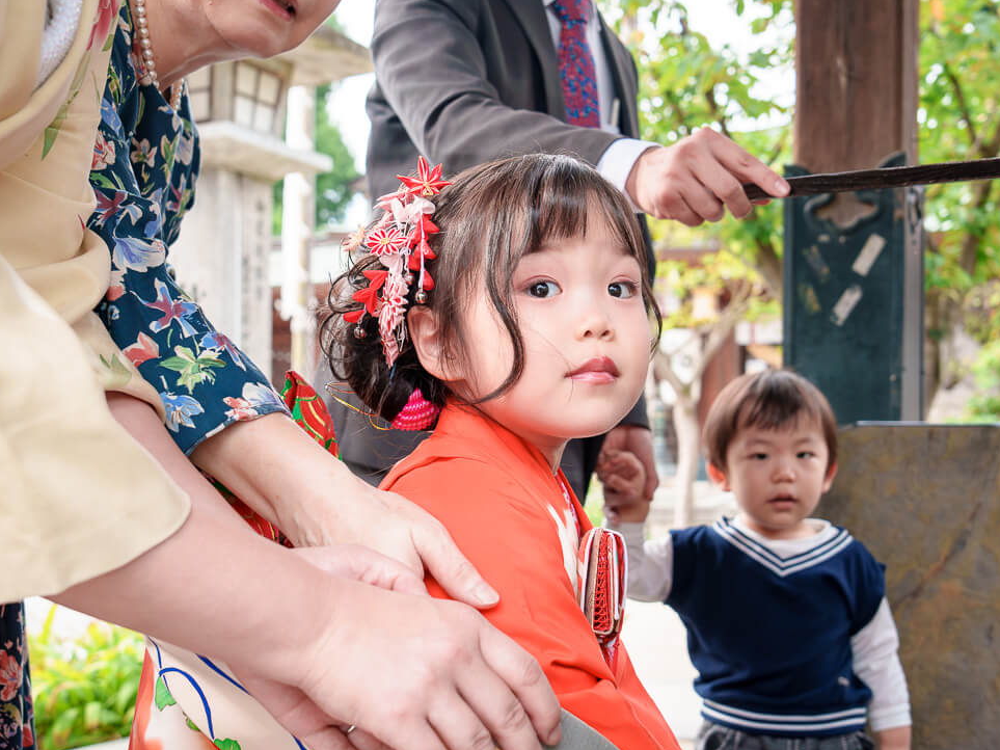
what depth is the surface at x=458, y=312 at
1184 mm

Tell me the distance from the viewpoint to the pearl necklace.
1157 mm

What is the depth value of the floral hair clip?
1204 mm

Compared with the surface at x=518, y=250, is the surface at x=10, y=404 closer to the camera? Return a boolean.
True

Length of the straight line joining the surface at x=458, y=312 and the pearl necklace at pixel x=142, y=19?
301 mm

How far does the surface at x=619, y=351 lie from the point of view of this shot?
1148 mm

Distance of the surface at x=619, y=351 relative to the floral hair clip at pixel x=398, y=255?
186 mm

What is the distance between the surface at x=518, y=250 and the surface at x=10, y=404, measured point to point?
502 mm

